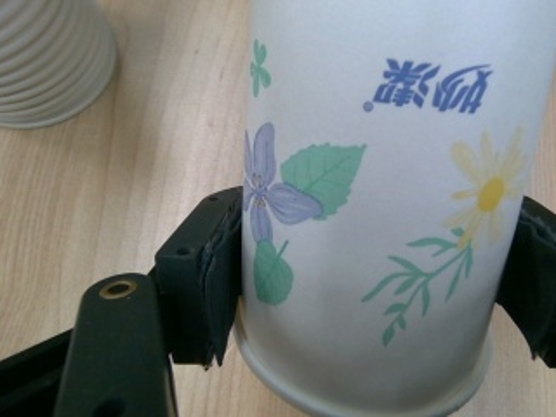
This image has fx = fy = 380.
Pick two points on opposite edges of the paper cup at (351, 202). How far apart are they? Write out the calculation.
Real size ≈ 5.2 cm
Edge pixels: (245, 197), (517, 211)
Apparent size = √((517 − 245)² + (211 − 197)²) = 272 px
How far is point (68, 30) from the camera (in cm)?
14.2
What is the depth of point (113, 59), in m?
0.174
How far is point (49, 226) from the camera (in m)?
0.156
